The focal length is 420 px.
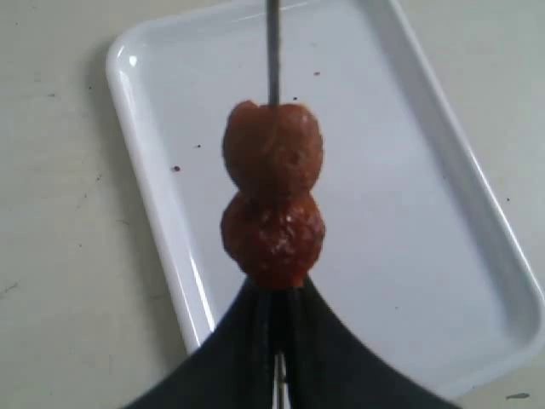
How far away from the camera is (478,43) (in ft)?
0.97

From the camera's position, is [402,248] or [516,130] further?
[516,130]

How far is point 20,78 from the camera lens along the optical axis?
25.2cm

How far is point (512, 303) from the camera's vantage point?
0.805ft

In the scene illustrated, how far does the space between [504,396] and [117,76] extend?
28.4 centimetres

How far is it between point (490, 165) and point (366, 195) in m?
0.09

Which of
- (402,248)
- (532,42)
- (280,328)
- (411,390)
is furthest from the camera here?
(532,42)

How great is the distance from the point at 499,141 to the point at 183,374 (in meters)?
0.27

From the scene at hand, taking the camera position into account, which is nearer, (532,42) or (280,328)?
(280,328)

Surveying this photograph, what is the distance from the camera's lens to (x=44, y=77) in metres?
0.25

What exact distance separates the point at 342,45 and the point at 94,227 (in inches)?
7.57

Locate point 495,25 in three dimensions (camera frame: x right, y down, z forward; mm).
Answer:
(161, -114, 303)

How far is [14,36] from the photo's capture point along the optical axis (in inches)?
10.19

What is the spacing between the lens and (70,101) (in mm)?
251

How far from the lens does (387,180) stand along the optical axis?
10.16 inches

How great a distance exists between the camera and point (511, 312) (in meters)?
0.24

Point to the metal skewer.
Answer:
(273, 52)

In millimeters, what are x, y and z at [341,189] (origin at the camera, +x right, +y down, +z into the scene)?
(43, 2, 253)
